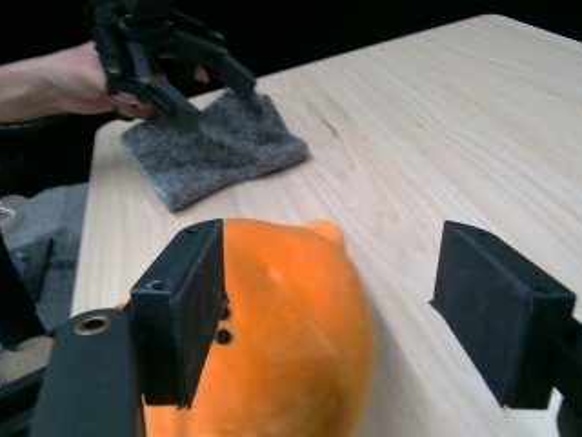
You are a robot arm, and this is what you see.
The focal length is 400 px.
Input: In this photo, does point (357, 157) lie less than 600 mm from the point the shot was taken from? Return a boolean.
Output: True
Input: For this image, determine the depth of point (197, 275). [mm]
Output: 80 mm.
Input: Depth check: is point (328, 334) in front of point (457, 188) from the camera's point of view? Return a boolean.
Output: True
Input: Please identify which of point (422, 401) and point (377, 219) is nearest the camera.
Output: Point (422, 401).
Input: Roughly how far is point (328, 334) from point (422, 401) in the actual scene? [mm]
Output: 99 mm.
Input: Say the depth of point (179, 290). [mm]
Output: 71 mm.
